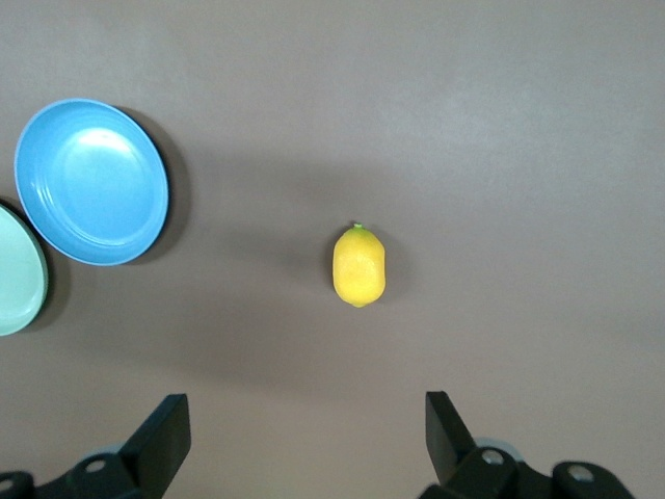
**Question:** When resizing the outline of the lemon to match the blue plate near (90, 176), would a scale factor above 1 be an error?
**Answer:** no

**Question:** At the same distance, could all of the lemon be captured in a frame sized to just contain the blue plate near (90, 176)?
**Answer:** yes

**Question:** Would a small pan to the right move the blue plate near (90, 176) closer to the edge of the picture?
**Answer:** yes

